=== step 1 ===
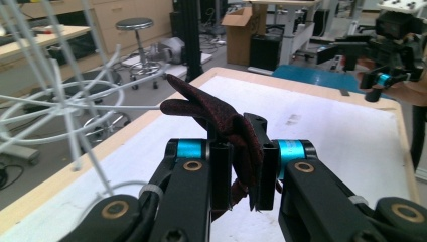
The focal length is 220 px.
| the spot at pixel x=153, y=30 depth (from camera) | 306 cm |
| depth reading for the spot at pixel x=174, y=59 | 236 cm |
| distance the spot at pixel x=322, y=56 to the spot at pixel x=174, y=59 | 215 cm |
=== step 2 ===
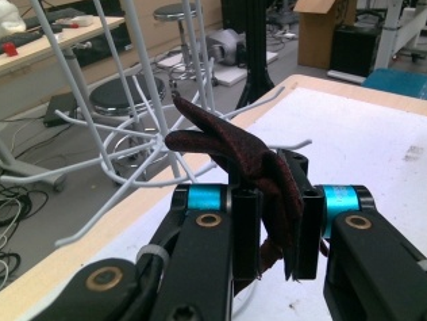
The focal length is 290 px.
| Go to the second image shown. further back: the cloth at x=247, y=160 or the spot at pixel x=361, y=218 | The cloth at x=247, y=160 |
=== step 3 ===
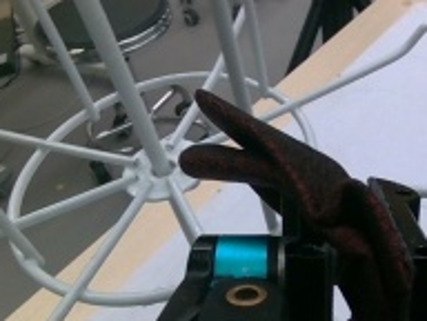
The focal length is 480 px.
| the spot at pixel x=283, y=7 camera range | 208 cm |
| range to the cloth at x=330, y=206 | 9 cm |
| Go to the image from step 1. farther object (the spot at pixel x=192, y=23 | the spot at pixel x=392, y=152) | The spot at pixel x=192, y=23 |
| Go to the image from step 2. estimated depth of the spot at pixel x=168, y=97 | 217 cm |
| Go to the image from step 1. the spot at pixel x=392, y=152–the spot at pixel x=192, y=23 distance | 133 cm |
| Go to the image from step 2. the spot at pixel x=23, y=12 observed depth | 167 cm |
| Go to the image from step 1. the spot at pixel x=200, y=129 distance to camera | 50 cm |
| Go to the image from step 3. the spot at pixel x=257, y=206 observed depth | 42 cm |
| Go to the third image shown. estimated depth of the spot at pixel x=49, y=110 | 182 cm |
